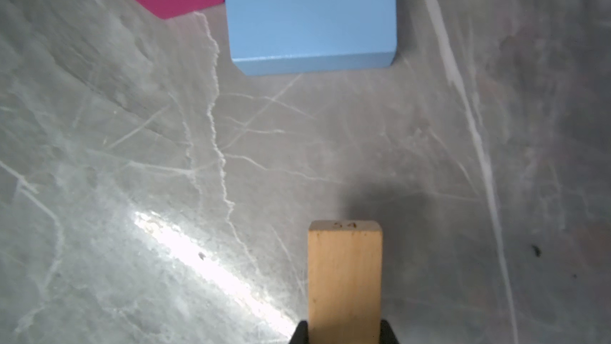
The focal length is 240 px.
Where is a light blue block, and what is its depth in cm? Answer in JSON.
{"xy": [293, 29], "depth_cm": 8.5}
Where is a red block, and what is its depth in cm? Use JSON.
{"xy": [167, 2], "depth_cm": 9.1}
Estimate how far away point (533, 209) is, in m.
0.107
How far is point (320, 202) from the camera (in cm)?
10.8
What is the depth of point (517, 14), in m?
0.099
